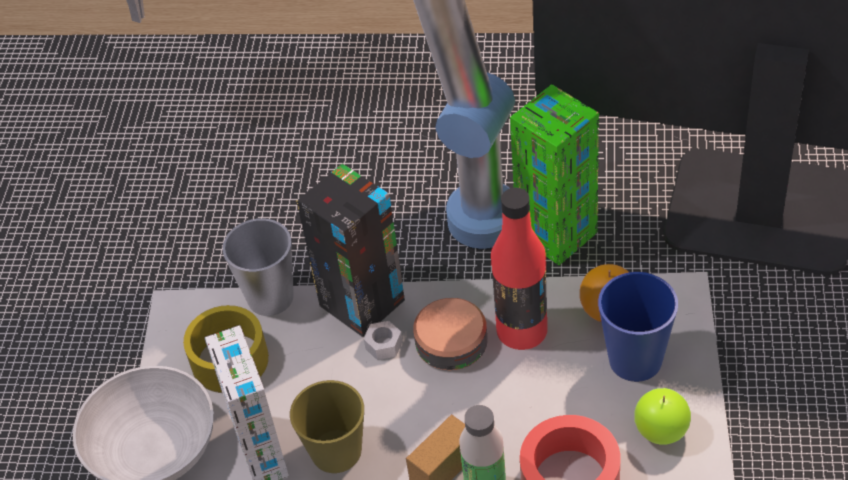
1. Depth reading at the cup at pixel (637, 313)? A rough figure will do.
1.7 meters
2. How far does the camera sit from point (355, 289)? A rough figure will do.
1.7 meters
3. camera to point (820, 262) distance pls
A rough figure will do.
1.8 meters
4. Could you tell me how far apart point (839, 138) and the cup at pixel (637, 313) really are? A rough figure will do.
0.3 meters
